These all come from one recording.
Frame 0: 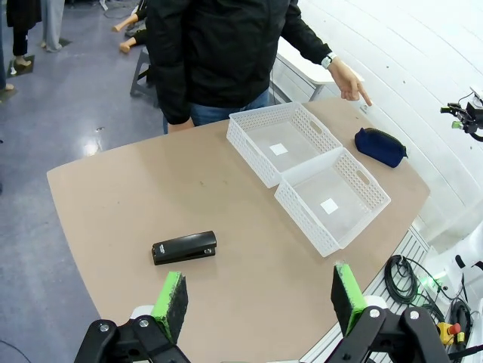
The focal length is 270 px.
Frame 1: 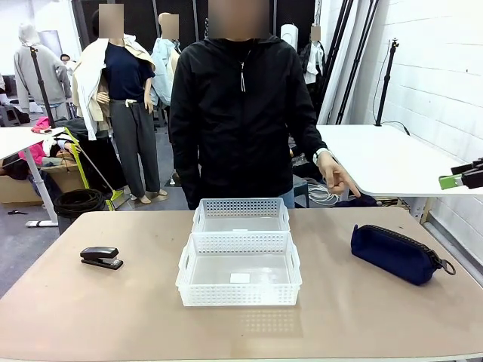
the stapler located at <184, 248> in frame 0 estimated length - 115 millimetres
